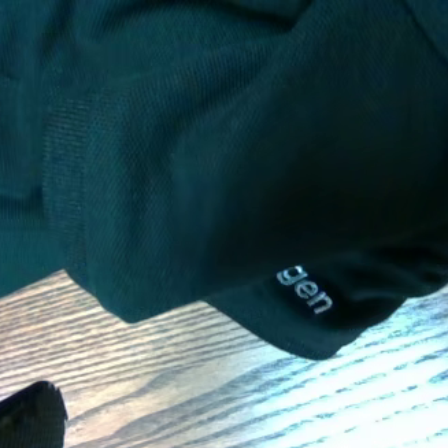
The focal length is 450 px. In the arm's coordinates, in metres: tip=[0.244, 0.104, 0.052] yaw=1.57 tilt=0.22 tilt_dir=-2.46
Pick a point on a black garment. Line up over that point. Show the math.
Black garment: at (177, 148)
Where the gripper would land: (279, 314)
Offset right in the picture ≈ -0.028 m
Offset up in the picture ≈ 0.052 m
Picture right, in the arm's axes = (cos(yaw), sin(yaw)) = (cos(1.57), sin(1.57)) = (0.001, 1.000)
Picture up, in the arm's axes = (-sin(yaw), cos(yaw)) = (-1.000, 0.001)
Move = offset right × picture right + offset up × picture up = -0.028 × (0.001, 1.000) + 0.052 × (-1.000, 0.001) = (-0.052, -0.028) m
Target = tip + move = (0.244, 0.104) + (-0.052, -0.028) = (0.192, 0.076) m
Length of the move = √((-0.052)² + (-0.028)²) = 0.059 m
Lined up before moving (within 0.02 m)? 0.059 ≥ 0.02, so no
